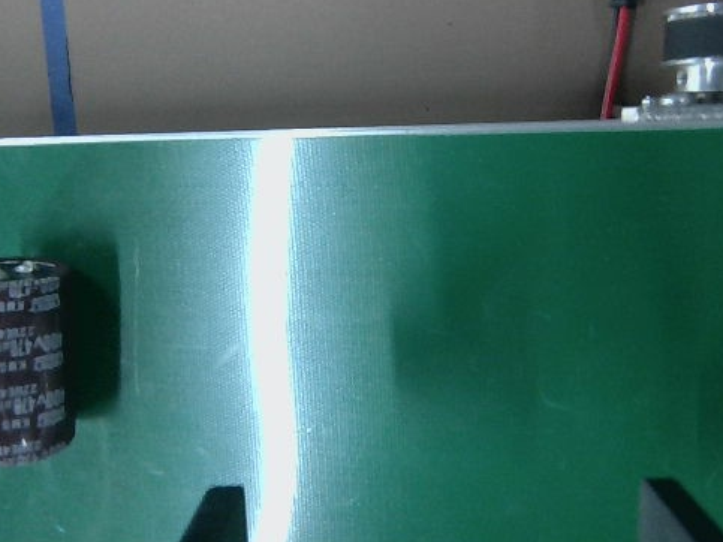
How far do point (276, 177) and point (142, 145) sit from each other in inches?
1.53

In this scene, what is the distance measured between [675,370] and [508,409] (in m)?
0.04

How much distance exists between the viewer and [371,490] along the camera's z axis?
192 millimetres

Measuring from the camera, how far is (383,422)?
18.7cm

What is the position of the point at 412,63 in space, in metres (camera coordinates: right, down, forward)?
(0.017, -0.069, 0.228)

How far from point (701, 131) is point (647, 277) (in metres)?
0.04

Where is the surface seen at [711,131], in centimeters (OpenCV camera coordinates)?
(7.6, -3.1, 14.7)

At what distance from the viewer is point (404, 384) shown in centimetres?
18.3

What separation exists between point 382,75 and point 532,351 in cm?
11.1

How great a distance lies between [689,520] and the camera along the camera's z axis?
0.12 metres

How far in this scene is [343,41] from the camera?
0.763 feet

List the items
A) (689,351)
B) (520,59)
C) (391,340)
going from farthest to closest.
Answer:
1. (520,59)
2. (391,340)
3. (689,351)

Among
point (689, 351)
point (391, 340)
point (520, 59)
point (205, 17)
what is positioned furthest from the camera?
point (205, 17)

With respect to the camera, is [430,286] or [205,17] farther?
[205,17]

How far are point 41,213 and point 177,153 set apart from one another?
0.158 feet

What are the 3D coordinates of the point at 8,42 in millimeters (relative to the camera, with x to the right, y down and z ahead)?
(-137, -89, 270)

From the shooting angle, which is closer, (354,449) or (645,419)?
(645,419)

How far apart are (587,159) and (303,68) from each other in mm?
119

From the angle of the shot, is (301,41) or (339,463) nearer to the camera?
(339,463)

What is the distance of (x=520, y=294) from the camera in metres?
0.17

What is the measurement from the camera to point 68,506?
8.77 inches

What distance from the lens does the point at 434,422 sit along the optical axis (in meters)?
0.18

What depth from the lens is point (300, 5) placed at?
234 mm
